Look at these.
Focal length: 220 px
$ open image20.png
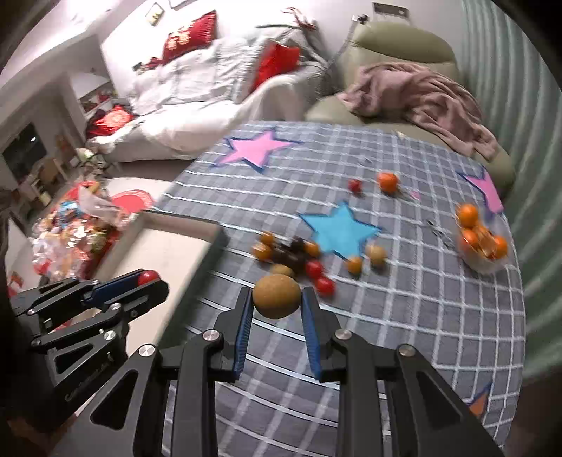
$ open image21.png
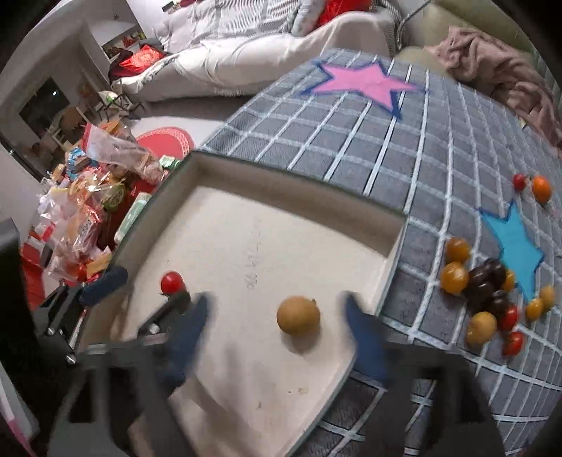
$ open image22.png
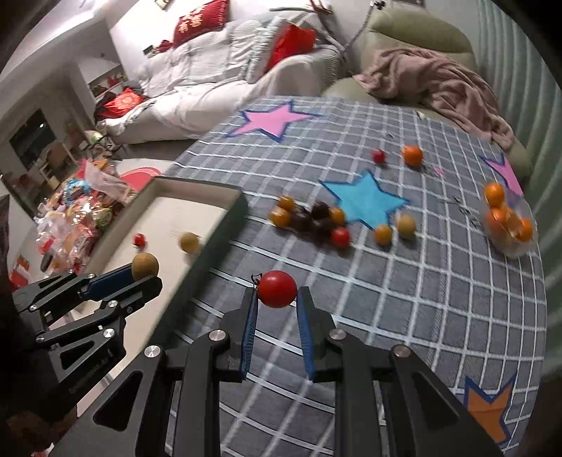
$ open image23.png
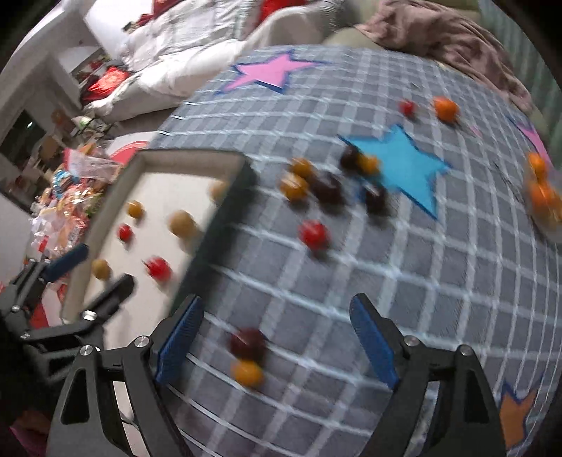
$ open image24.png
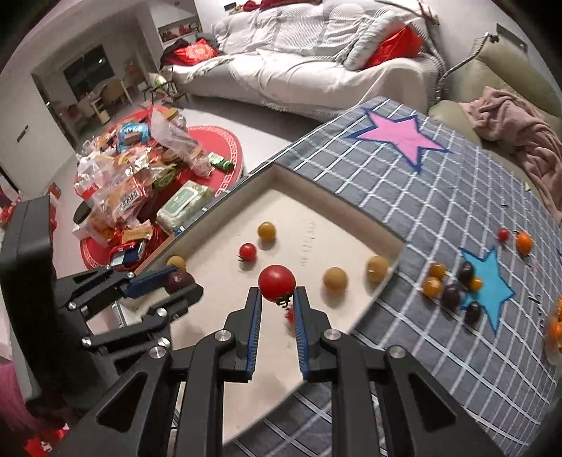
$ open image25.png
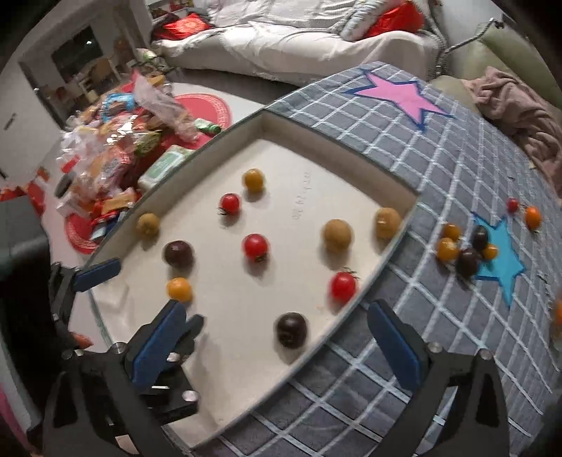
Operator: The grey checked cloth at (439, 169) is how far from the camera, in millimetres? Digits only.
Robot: 209
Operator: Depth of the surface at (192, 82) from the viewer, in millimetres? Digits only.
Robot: 1607
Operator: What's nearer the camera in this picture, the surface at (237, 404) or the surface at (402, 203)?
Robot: surface at (237, 404)
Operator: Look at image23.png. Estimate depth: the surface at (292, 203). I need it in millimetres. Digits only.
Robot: 194
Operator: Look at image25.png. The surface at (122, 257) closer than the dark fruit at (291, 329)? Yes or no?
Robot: No.
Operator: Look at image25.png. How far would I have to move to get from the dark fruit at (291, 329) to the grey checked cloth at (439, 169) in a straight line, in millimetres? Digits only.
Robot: 263
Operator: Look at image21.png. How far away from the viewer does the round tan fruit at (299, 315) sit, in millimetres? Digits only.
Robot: 119
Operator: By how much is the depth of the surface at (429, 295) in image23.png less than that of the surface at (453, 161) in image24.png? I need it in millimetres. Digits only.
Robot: 161
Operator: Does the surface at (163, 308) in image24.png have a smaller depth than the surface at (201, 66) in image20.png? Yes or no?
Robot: Yes.
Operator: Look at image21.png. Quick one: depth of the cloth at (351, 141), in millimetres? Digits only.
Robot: 202
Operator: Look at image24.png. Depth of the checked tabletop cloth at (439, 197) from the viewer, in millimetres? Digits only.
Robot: 259
